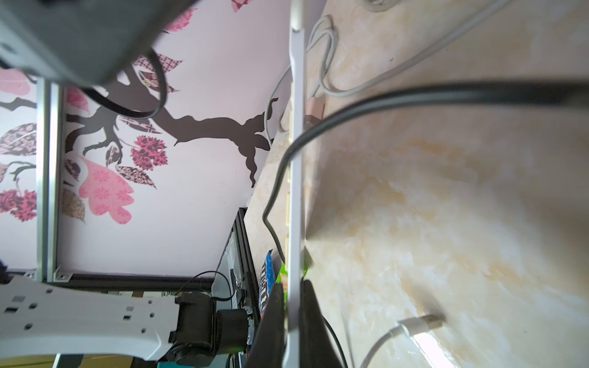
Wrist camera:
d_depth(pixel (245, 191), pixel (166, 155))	11 cm
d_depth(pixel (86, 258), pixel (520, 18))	41 cm
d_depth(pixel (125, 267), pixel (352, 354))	41 cm
